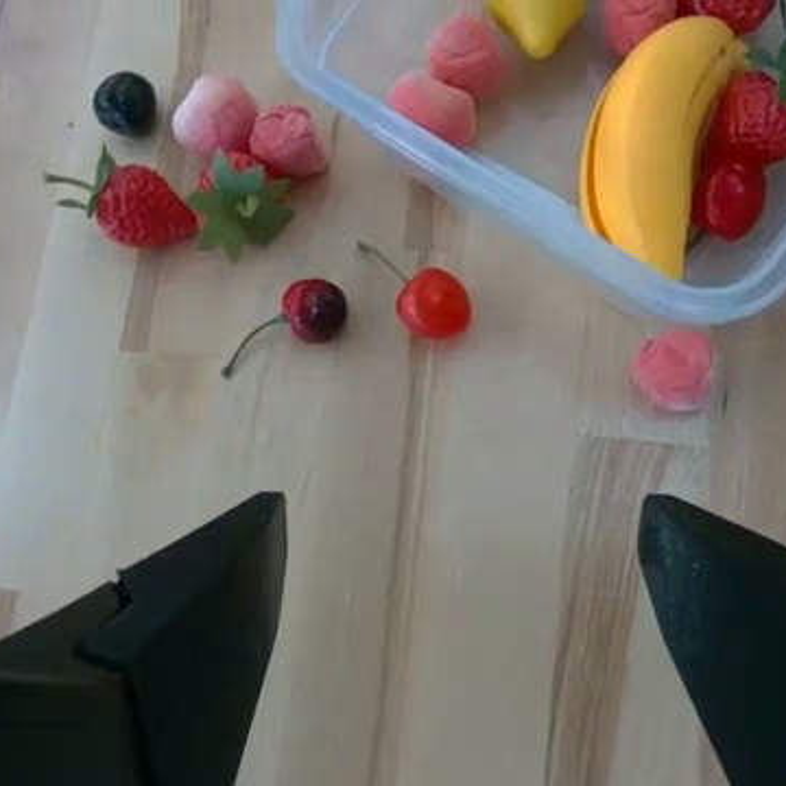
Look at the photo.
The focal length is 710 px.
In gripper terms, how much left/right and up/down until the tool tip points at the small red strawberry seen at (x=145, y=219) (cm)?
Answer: left by 10.7 cm / up by 2.8 cm
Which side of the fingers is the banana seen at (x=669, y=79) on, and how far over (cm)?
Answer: right by 7.5 cm
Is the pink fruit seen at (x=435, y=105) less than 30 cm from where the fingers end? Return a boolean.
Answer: true
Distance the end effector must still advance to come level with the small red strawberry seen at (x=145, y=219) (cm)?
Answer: 17.6 cm
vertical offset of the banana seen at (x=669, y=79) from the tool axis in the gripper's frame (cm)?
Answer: up by 7.5 cm
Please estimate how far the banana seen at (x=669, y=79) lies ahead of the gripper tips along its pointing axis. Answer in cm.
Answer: 14.9 cm
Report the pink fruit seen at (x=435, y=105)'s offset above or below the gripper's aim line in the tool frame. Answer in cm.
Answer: up by 6.7 cm
